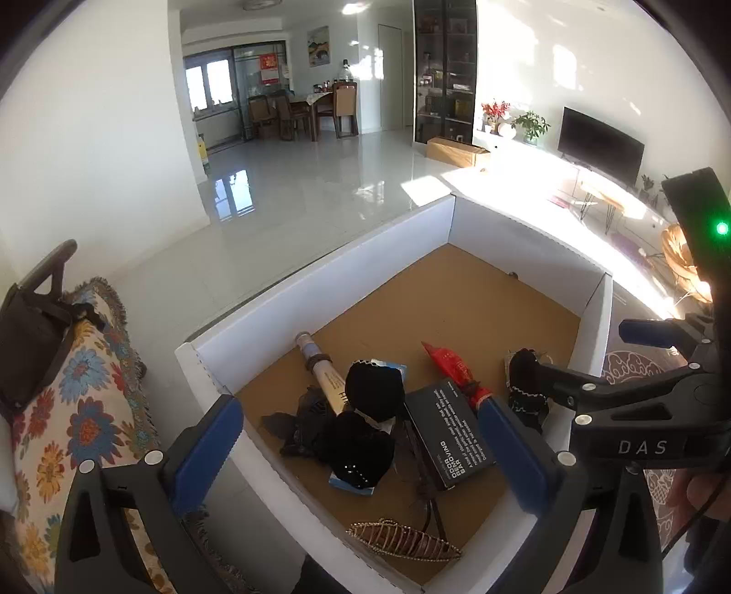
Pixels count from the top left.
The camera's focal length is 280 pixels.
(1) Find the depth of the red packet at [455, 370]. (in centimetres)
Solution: approximately 29 centimetres
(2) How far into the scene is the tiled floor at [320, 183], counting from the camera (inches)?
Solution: approximately 88 inches
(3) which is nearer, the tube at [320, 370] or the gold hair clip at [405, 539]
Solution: the gold hair clip
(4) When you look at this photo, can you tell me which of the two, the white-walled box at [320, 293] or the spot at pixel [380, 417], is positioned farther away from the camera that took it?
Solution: the white-walled box at [320, 293]
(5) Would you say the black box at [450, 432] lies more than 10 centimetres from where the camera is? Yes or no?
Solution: yes
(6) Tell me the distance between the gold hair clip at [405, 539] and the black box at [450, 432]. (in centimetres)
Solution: approximately 11 centimetres
